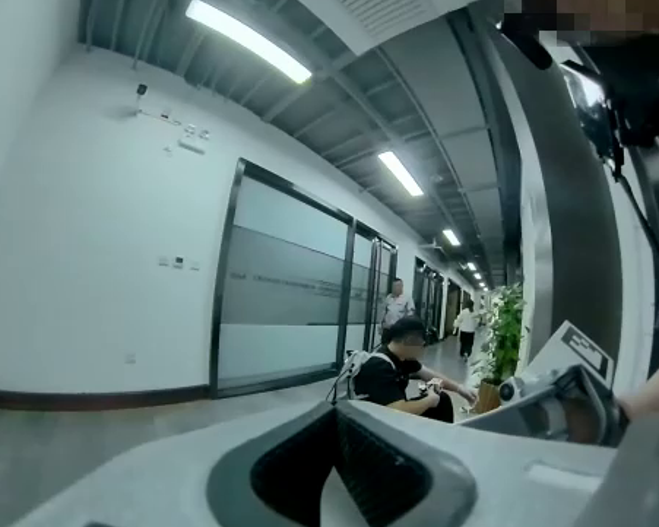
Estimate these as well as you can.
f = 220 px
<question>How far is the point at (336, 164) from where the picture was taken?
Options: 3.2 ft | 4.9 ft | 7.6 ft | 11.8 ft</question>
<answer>11.8 ft</answer>
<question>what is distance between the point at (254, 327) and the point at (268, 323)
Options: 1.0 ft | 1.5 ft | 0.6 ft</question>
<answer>0.6 ft</answer>
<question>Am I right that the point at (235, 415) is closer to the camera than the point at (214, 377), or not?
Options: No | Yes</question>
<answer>Yes</answer>
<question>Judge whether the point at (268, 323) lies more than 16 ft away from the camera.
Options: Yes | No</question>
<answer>No</answer>
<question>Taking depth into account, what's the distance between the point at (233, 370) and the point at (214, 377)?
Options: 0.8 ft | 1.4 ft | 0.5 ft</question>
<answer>0.8 ft</answer>
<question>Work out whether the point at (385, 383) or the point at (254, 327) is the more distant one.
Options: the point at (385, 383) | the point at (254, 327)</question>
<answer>the point at (254, 327)</answer>
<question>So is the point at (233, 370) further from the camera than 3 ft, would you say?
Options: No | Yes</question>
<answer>Yes</answer>
